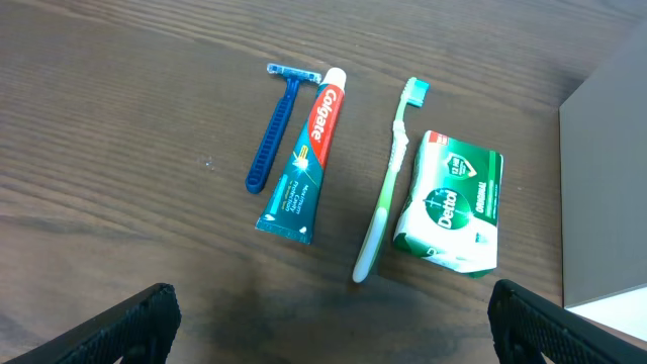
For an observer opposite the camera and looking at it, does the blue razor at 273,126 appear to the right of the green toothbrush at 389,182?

yes

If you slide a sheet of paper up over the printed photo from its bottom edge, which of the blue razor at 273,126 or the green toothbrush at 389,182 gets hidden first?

the green toothbrush

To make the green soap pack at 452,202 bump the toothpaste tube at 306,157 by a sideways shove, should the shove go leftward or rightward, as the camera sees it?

leftward

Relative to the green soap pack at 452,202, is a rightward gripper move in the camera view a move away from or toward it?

toward

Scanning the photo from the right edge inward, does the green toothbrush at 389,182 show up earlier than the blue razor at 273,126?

yes

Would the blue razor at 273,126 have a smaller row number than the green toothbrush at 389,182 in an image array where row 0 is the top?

yes

